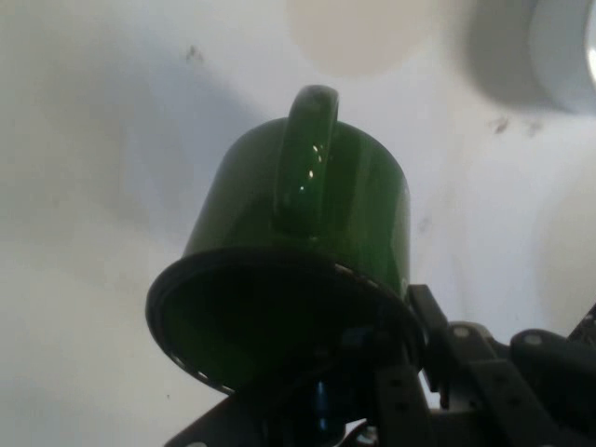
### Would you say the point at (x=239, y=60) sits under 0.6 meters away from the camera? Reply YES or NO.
YES.

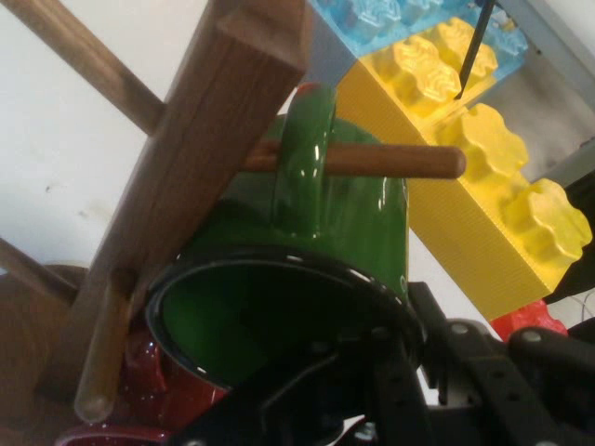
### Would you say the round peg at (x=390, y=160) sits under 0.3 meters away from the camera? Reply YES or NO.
YES.

